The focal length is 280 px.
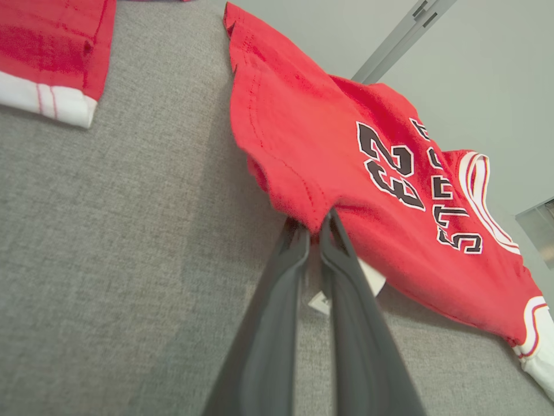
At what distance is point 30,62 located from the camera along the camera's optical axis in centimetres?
11.6

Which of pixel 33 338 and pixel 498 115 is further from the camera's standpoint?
pixel 498 115

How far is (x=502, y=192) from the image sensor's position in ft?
3.08

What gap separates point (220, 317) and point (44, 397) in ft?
0.19

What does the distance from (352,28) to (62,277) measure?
63.5 cm

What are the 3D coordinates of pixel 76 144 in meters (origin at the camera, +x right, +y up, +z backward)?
(-0.081, 0.026, -0.118)

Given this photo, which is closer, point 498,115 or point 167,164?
point 167,164

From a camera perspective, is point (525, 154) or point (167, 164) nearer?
point (167, 164)

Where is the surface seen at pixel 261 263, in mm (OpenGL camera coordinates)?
(-7, -27, -139)

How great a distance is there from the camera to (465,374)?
0.18m

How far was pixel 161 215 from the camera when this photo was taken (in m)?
0.12

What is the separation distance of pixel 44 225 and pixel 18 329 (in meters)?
0.03

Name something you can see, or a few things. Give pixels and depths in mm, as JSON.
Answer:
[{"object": "pale wall", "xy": [509, 69], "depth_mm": 602}]

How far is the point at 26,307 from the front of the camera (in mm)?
89

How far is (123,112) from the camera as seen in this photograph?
5.41 inches

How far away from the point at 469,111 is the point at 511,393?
717mm

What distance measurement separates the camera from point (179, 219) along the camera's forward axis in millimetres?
127

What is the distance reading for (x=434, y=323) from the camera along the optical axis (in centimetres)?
18.6
